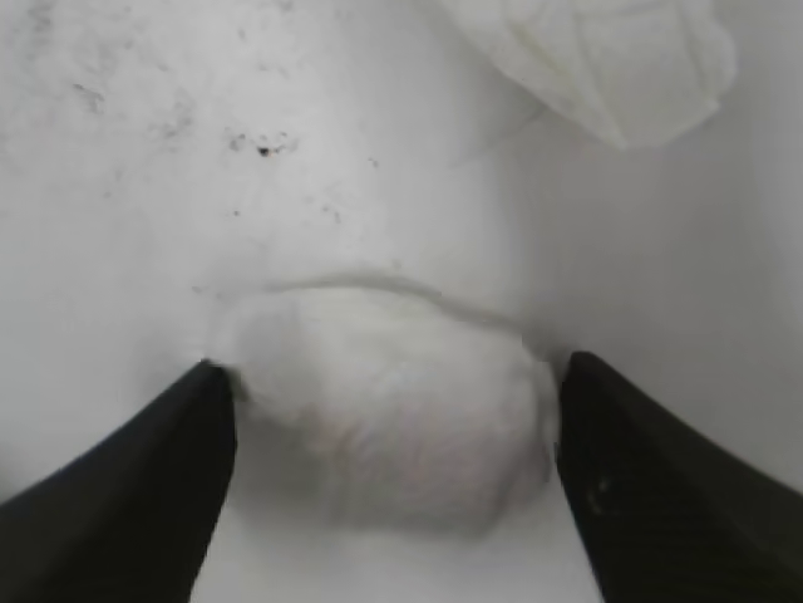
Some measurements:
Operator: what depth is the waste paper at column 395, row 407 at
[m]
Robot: Roughly 0.111 m from the viewpoint.
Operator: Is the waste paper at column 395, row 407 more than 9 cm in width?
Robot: no
